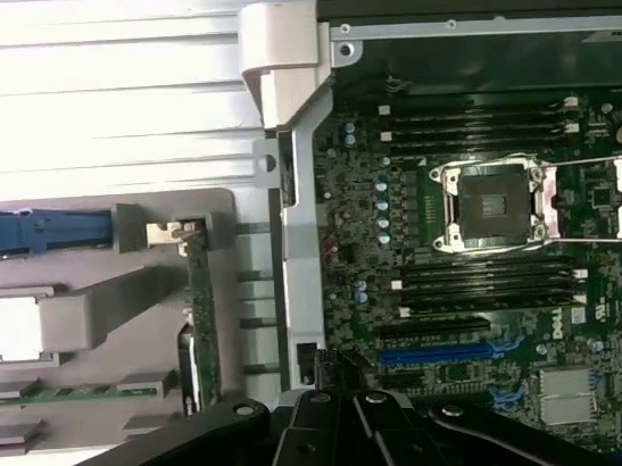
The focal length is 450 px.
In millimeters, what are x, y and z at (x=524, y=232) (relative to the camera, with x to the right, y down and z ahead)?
(173, -1, 357)

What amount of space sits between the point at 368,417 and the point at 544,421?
0.337 metres

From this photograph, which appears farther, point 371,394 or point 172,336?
point 172,336

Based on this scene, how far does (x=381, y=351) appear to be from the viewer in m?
0.362

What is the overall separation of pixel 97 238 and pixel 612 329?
0.409 meters

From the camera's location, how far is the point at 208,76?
1.214 ft

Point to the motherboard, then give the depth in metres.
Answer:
[466, 290], 0.359 metres

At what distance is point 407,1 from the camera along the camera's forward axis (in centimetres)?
20.2

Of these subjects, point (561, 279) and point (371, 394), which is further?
point (561, 279)

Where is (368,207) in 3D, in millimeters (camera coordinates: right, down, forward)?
(46, -20, 357)

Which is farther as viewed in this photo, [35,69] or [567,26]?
[35,69]

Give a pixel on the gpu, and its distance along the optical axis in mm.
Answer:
(198, 301), 303 mm

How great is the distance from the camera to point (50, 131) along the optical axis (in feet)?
1.223

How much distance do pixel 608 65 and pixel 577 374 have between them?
0.779 feet

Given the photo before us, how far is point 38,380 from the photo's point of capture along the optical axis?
0.369 meters

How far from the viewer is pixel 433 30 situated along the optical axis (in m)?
0.205

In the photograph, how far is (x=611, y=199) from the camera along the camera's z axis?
14.17 inches

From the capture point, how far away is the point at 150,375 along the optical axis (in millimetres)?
368

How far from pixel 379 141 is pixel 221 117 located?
0.132 m

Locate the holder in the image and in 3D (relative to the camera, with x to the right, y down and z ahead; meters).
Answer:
(93, 314), at (-0.113, 0.042, 0.234)
